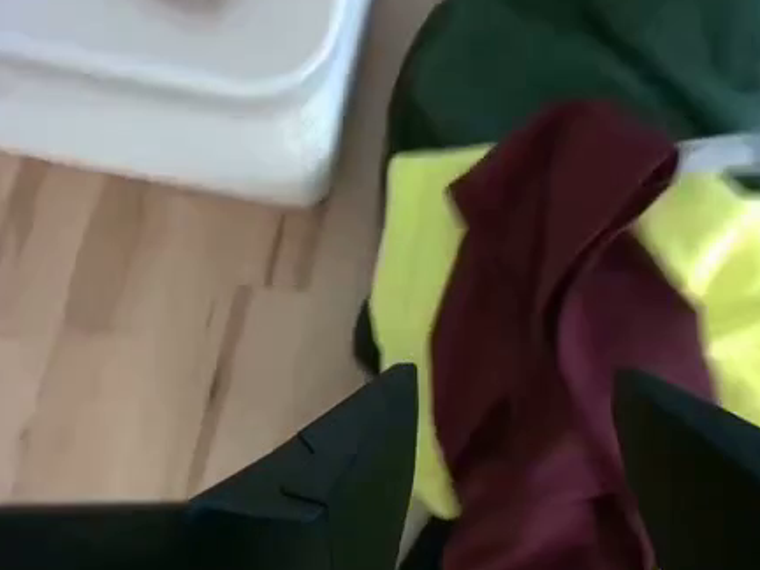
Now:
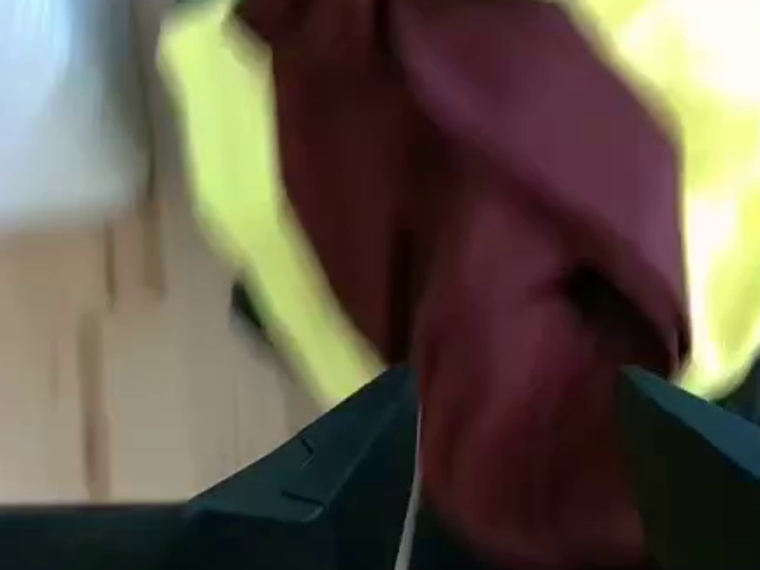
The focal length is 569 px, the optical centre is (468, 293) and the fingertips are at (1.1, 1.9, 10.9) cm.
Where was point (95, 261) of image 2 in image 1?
[266, 239]
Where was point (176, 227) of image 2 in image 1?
[332, 239]
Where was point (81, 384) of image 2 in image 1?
[226, 332]
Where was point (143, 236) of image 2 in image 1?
[306, 237]
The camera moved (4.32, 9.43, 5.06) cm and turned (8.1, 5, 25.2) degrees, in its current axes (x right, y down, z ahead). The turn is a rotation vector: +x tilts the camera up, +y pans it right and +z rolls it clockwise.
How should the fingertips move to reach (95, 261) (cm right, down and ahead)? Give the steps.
Same point in image 1: (266, 239)
Lens distortion: small
With the camera's turn undone = (266, 239) rotated by (-8.1, -5, -25.2) degrees = (222, 423)
Disparity in y = 423 - 261 = 162 px
Pixels from centre = 423 - 293 = 130 px
Depth = (focal length * move down - pixels from centre * move ahead) / disparity = (569 * 9.43 - 130 * 5.06) / 162 = (5365.67 - 657.8) / 162 = 4707.87 / 162 = 29.1 cm
Right of the camera: about -19.3 cm
Down from the camera: about -1.7 cm
From the fingertips = (right, down, depth) - fingertips = (-19.3, -1.7, 29.1) - (1.1, 1.9, 10.9) = (-20.4, -3.6, 18.2) cm
Between the fingers? no
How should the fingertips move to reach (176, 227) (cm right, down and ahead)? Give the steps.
Same point in image 1: (332, 239)
Lens distortion: small
With the camera's turn undone = (332, 239) rotated by (-8.1, -5, -25.2) degrees = (286, 393)
Disparity in y = 393 - 227 = 166 px
Pixels from centre = 393 - 293 = 100 px
Depth = (focal length * move down - pixels from centre * move ahead) / disparity = (569 * 9.43 - 100 * 5.06) / 166 = (5365.67 - 506) / 166 = 4859.67 / 166 = 29.3 cm
Right of the camera: about -15.2 cm
Down from the camera: about -3.4 cm
From the fingertips = (right, down, depth) - fingertips = (-15.2, -3.4, 29.3) - (1.1, 1.9, 10.9) = (-16.3, -5.3, 18.4) cm
Between the fingers? no
